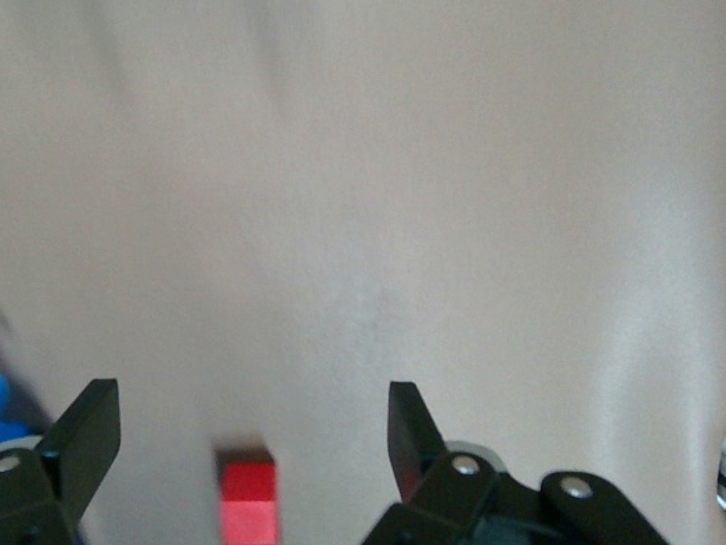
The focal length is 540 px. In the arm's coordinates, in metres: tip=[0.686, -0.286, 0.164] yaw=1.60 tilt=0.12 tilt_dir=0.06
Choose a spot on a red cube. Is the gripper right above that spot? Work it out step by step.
Red cube: at (248, 506)
Going straight down, the gripper lands at: (270, 260)
Gap right in the picture ≈ -0.016 m
Gap up in the picture ≈ -0.144 m
Picture right, in the arm's axes = (cos(yaw), sin(yaw)) = (cos(1.60), sin(1.60)) = (-0.029, 1.000)
Picture up, in the arm's axes = (-sin(yaw), cos(yaw)) = (-1.000, -0.029)
Move = gap right × picture right + gap up × picture up = -0.016 × (-0.029, 1.000) + (-0.144) × (-1.000, -0.029) = (0.144, -0.012) m
Goal = tip + move = (0.686, -0.286) + (0.144, -0.012) = (0.830, -0.298) m
Distance to move = √(0.144² + (-0.012)²) = 0.144 m
Lined up (within 0.02 m)? 0.144 ≥ 0.02, so no
